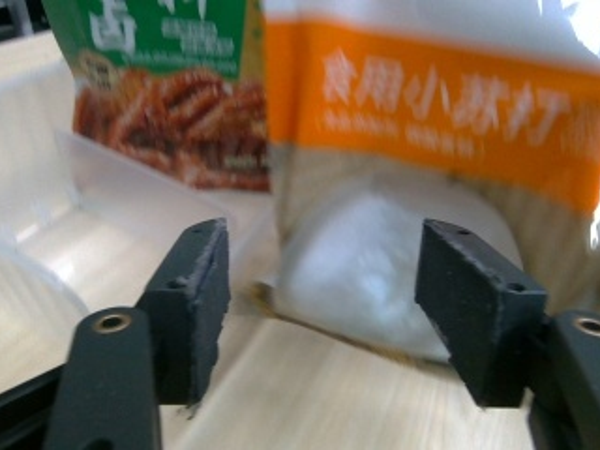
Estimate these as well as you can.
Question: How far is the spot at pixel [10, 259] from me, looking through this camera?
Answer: About 14 centimetres from the camera.

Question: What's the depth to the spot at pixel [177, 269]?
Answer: The spot at pixel [177, 269] sits about 8 centimetres away.

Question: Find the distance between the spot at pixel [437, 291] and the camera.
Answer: Its depth is about 10 centimetres.

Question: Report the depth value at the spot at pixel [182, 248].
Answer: It's roughly 9 centimetres from the lens.

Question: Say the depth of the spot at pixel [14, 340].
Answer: The depth is 21 centimetres.

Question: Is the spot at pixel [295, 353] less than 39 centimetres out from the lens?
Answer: Yep

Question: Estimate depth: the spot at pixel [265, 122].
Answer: About 26 centimetres.

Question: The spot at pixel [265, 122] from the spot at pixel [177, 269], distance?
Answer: It comes to 19 centimetres.

